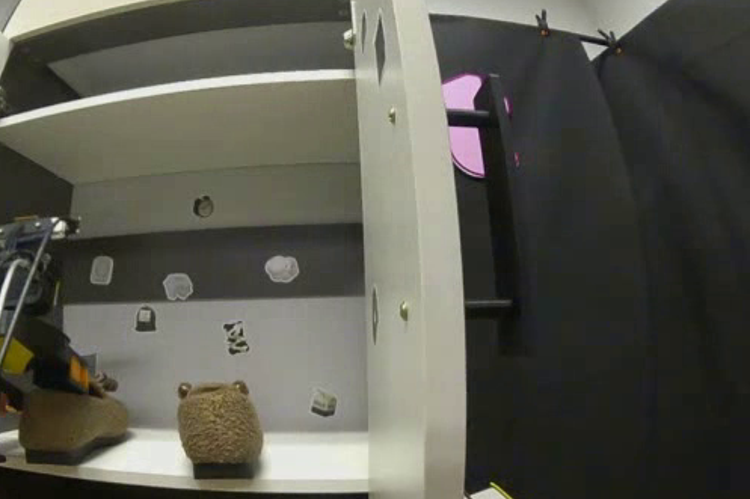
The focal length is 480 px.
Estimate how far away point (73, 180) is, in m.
0.698
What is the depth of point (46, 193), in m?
0.634
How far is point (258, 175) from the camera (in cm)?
72.3
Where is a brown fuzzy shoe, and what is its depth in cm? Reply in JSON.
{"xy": [222, 439], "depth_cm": 38.6}
